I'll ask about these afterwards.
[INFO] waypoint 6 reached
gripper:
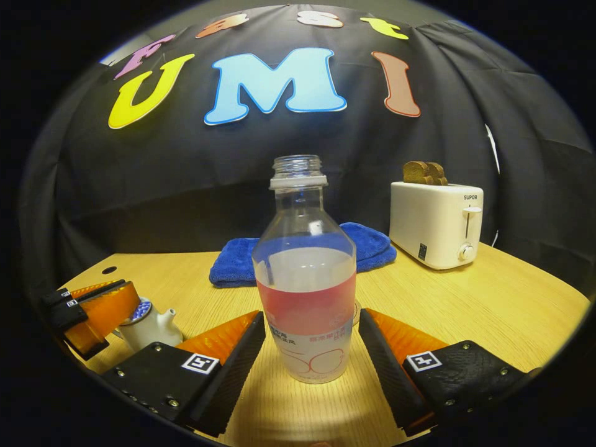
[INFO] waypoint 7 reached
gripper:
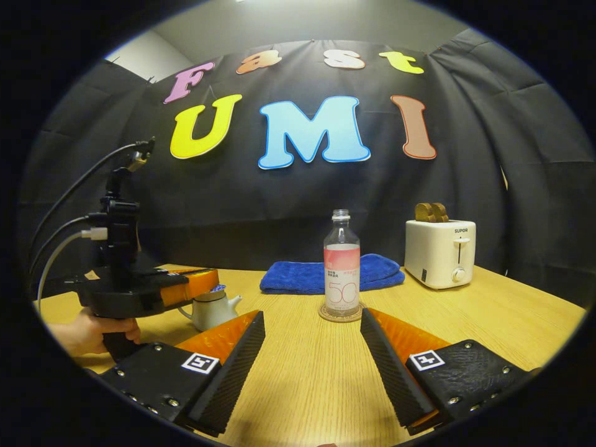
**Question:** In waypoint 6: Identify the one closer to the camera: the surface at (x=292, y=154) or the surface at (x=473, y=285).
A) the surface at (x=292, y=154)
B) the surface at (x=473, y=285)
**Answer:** B

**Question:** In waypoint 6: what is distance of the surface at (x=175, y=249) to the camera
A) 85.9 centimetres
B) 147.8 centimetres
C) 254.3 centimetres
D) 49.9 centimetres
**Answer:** D

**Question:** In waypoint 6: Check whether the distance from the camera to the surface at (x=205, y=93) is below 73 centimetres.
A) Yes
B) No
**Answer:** A

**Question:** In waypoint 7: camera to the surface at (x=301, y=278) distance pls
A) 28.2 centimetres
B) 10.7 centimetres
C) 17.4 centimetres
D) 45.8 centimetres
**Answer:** D

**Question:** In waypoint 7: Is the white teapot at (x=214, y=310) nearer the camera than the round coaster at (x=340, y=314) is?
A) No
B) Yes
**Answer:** B

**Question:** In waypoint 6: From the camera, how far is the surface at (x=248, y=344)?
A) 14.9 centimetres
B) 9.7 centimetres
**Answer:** B

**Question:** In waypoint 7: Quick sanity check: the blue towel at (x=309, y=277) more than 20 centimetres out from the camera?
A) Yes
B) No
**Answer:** A

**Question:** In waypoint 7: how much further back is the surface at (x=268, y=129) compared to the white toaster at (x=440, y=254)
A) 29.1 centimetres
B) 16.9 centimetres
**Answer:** A

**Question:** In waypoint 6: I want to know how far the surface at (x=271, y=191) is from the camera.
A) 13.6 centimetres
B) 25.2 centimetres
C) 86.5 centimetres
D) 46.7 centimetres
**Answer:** D

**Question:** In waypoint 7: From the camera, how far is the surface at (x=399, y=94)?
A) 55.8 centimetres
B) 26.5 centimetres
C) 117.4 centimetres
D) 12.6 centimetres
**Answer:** A

